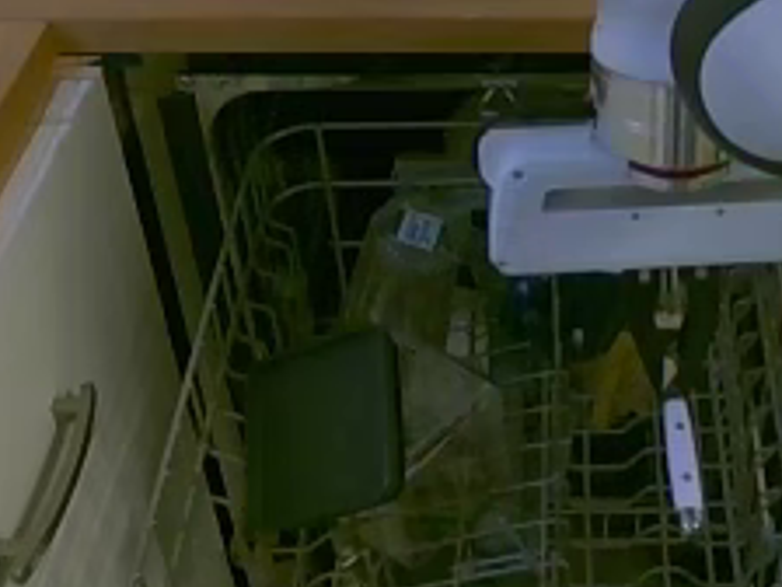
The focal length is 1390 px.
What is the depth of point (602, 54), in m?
0.679
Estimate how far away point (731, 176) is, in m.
0.719
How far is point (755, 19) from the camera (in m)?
0.536
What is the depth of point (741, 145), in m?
0.559
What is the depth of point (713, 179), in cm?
72.3
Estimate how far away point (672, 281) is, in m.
0.760
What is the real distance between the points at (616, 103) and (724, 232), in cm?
10.5
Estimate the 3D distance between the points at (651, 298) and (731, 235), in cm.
6.1
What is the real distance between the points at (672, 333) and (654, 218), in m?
0.083
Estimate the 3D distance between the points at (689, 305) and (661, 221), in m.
0.063
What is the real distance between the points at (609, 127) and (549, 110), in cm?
3.7
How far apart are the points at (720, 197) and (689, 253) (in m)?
0.036
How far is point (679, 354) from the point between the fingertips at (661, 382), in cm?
3.2
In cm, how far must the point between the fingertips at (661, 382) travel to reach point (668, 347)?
3.6
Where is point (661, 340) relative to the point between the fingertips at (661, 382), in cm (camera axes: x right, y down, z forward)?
-0.2, -2.8, -2.9
